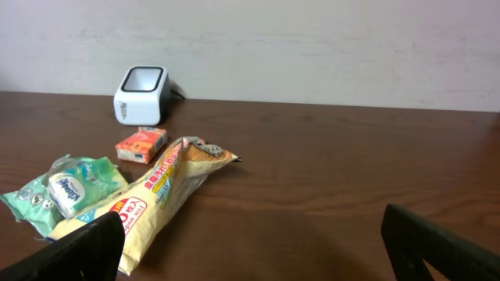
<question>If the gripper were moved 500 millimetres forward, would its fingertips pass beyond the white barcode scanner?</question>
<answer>Yep.</answer>
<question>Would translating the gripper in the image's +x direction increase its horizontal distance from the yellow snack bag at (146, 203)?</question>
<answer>Yep.</answer>
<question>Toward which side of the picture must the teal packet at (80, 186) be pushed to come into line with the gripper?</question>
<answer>Right.</answer>
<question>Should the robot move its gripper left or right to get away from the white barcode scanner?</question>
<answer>Right.</answer>
